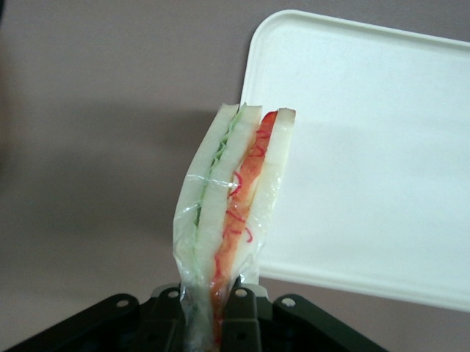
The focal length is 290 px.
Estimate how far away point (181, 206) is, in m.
0.133
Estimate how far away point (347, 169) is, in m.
0.292
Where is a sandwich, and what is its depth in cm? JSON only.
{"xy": [236, 198], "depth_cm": 13.3}
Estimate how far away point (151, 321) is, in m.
0.093
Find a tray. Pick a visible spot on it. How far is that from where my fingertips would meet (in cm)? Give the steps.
Where the fingertips would meet: at (215, 270), depth ≈ 16.3 cm
Tray: at (367, 147), depth ≈ 28.5 cm
Forward = object depth - fingertip depth = 28.5 - 16.3 = 12.2 cm
Right of the fingertips ≈ 14.3 cm
Down from the fingertips ≈ -8.5 cm
Distance = √(forward² + right² + down²) = √(12.2² + 14.3² + (-8.5)²) = 20.6 cm
